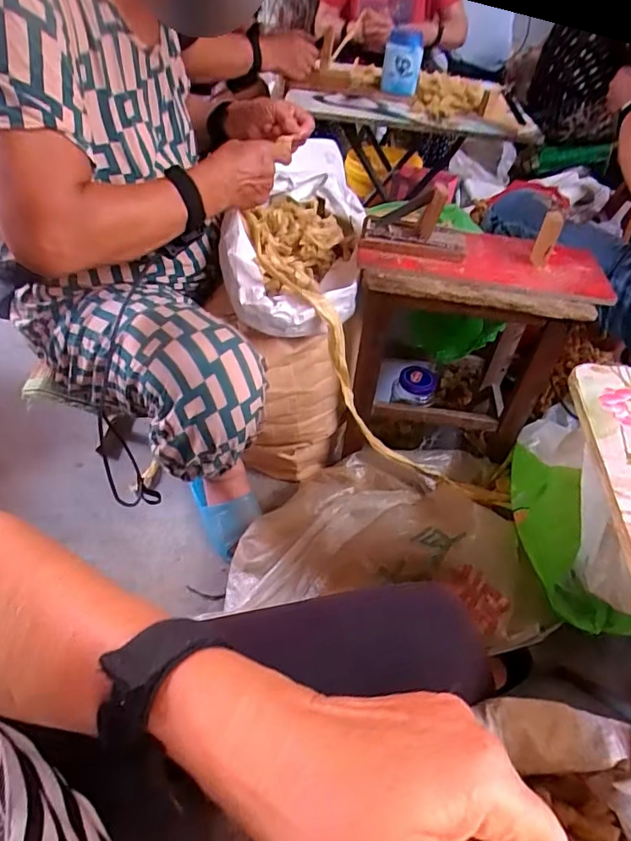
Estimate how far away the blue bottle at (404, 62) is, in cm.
117.5
